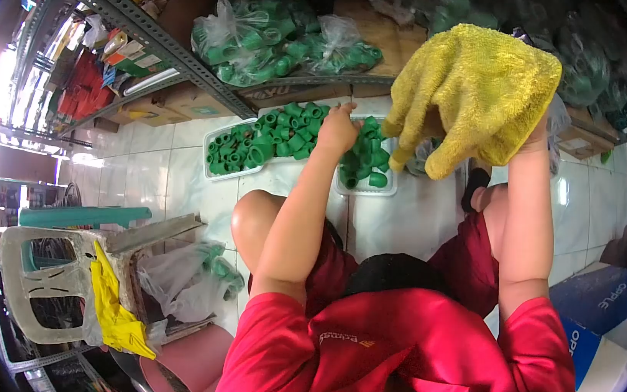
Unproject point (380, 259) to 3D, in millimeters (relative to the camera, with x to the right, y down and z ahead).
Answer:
(126, 120, 421)

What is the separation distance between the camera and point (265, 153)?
2.555 ft

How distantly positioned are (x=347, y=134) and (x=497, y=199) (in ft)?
0.970

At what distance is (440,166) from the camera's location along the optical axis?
0.283 metres

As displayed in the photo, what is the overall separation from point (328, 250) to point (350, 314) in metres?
0.125

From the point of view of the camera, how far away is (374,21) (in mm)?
527

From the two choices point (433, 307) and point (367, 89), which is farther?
point (367, 89)

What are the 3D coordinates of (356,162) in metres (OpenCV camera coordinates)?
(0.134, -0.105, 0.725)

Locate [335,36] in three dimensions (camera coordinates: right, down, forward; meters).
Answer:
(0.046, -0.356, 0.438)

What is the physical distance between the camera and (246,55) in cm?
45.6

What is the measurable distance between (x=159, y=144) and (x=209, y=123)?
1.069 ft

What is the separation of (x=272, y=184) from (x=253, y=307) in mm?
618

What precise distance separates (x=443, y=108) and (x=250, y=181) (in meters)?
0.747

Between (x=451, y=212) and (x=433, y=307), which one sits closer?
(x=433, y=307)

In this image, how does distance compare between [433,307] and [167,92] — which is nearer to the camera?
[433,307]

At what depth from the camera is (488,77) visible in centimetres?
14.8

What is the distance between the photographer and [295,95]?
2.331ft

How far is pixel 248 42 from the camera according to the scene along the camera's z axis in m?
0.424

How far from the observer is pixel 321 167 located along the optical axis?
0.331 meters

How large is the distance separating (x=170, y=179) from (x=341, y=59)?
92.3 centimetres

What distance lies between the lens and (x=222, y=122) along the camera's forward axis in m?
0.897
